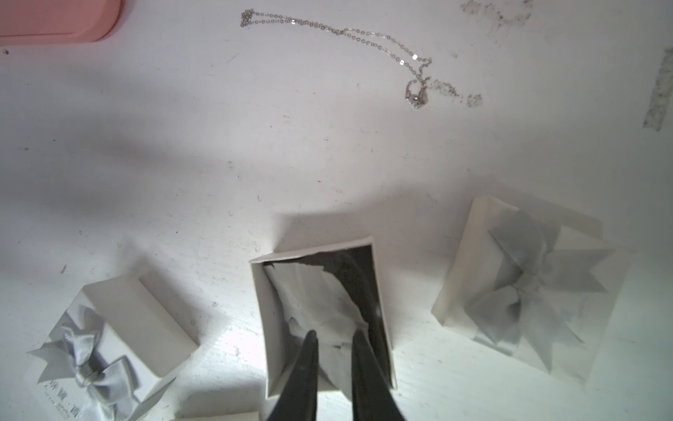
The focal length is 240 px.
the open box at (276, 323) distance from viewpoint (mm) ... 144
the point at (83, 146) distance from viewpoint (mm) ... 192
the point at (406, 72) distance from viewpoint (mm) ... 157
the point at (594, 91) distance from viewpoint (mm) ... 141
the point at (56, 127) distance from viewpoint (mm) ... 197
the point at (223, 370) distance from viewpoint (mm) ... 168
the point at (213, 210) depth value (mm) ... 172
